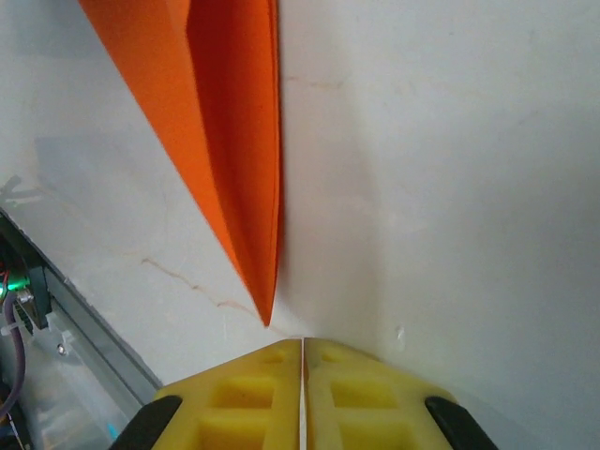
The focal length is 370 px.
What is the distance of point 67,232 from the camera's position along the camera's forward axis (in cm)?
20.6

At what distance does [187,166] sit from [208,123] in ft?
0.067

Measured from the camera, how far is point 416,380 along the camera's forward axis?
69 millimetres

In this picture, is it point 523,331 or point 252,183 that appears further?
point 252,183

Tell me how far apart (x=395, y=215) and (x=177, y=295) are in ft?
0.325

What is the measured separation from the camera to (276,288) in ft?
0.315

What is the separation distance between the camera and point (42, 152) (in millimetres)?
196

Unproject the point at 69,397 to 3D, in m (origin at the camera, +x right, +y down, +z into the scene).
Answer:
(-0.211, 0.160, 0.337)

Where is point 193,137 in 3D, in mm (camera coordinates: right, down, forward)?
(-28, -23, 98)

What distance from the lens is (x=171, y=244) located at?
5.21 inches

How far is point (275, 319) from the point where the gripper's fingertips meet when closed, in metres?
0.015

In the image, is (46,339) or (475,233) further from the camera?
(46,339)

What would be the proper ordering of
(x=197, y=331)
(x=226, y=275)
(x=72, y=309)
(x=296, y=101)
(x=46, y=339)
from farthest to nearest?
(x=46, y=339) > (x=72, y=309) > (x=197, y=331) > (x=226, y=275) > (x=296, y=101)

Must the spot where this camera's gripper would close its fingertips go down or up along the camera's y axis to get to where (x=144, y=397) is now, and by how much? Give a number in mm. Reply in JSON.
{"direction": "down", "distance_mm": 60}

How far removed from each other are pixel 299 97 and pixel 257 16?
0.018m

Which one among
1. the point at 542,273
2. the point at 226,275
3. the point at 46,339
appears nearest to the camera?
the point at 542,273

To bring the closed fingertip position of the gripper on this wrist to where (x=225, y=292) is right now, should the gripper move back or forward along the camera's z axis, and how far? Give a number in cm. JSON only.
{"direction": "forward", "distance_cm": 2.4}

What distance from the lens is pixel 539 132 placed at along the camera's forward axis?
5.3 centimetres

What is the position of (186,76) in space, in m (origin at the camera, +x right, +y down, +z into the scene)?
(-0.029, -0.038, 0.094)

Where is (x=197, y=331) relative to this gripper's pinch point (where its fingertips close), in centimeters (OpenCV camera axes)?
(-3.9, 0.6, 4.4)

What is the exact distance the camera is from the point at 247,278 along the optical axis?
0.298 ft

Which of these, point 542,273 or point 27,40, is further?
point 27,40

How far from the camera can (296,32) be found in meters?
0.074

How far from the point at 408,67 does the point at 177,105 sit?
0.064 metres

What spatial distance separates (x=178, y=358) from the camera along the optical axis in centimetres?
15.6

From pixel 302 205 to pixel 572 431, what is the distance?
0.212 ft
